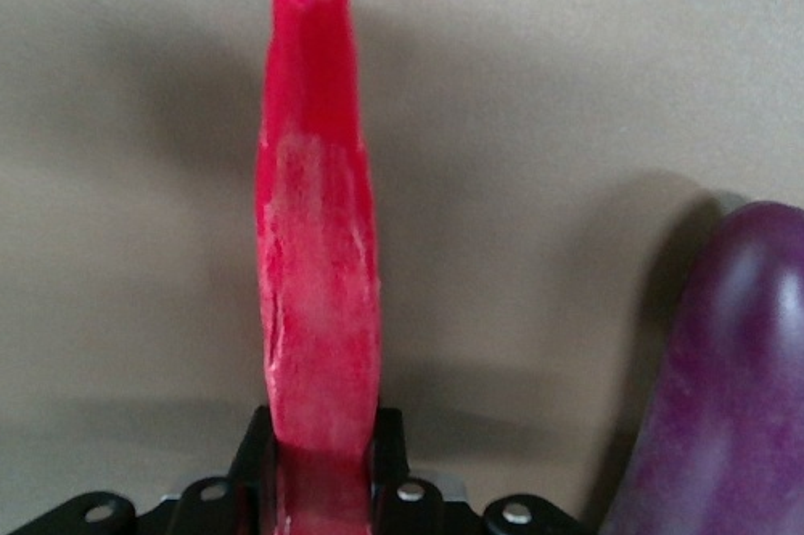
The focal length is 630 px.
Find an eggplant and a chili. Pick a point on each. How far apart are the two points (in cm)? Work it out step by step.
Eggplant: at (753, 397), depth ~ 12.3 cm
Chili: at (319, 235), depth ~ 11.4 cm
Gap across the image ~ 9.2 cm
Depth gap = 12.3 - 11.4 = 0.9 cm
Straight-line distance = sqrt(gap across the image**2 + depth gap**2) = sqrt(9.2**2 + 0.9**2) = 9.2 cm
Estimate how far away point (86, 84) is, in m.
0.12
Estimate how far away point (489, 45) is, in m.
0.13
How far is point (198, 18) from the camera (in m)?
0.12
